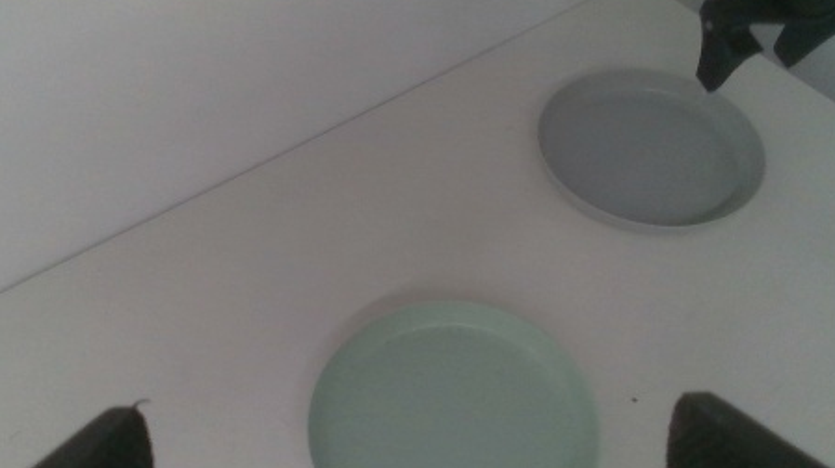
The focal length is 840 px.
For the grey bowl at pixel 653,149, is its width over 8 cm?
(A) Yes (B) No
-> A
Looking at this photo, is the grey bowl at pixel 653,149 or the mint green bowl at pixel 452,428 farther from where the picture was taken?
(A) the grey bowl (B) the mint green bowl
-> A
